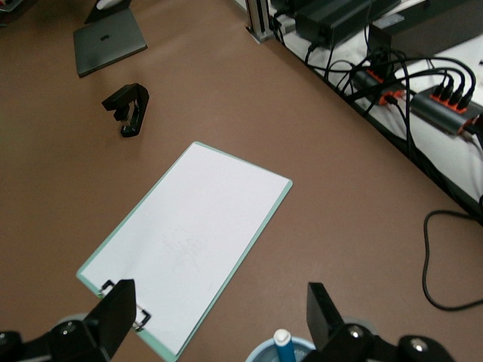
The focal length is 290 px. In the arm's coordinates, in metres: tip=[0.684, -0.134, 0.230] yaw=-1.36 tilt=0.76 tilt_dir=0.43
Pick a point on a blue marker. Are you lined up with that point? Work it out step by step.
Blue marker: at (282, 338)
Going straight down, the gripper lands at: (273, 342)
Gap right in the image ~ 0.021 m
Gap up in the image ~ -0.012 m
Image right, in the arm's axes = (cos(yaw), sin(yaw)) = (cos(-1.36), sin(-1.36)) = (0.209, -0.978)
Image up, in the arm's axes = (-sin(yaw), cos(yaw)) = (0.978, 0.209)
Move = gap right * image right + gap up * image up = 0.021 * (0.209, -0.978) + (-0.012) * (0.978, 0.209) = (-0.007, -0.023) m
New position = tip + move = (0.684, -0.134) + (-0.007, -0.023) = (0.677, -0.157) m
Length of the move = sqrt((-0.007)**2 + (-0.023)**2) = 0.024 m
Lined up (within 0.02 m)? 0.024 >= 0.02, so no
